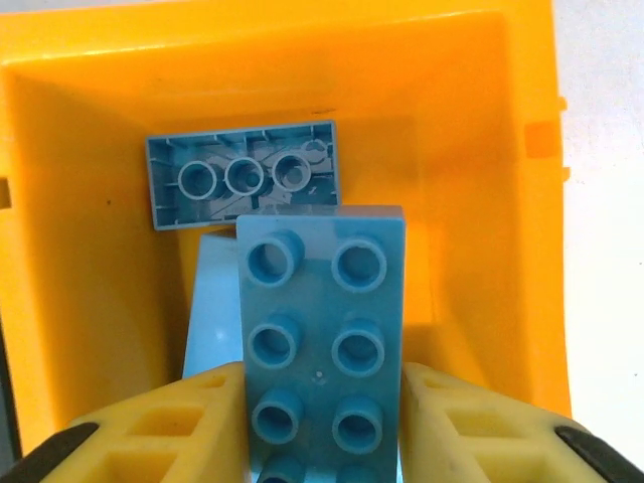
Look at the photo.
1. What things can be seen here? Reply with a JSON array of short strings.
["blue toy brick held by gripper", "upside-down blue toy brick", "partly hidden light blue piece", "orange-yellow bin", "yellow gripper fingers", "pale surface"]
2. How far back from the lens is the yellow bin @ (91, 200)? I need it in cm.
I'd say 10.3 cm.
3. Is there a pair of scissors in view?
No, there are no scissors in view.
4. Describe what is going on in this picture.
A gripper with two yellow fingers is holding a blue studded toy brick over an orange-yellow bin. Inside the bin are another blue brick, lying with its hollow underside up, and a lighter blue piece partly hidden behind the held brick. The bin sits on a pale surface.
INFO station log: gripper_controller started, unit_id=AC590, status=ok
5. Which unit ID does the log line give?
The log line gives the unit ID AC590.
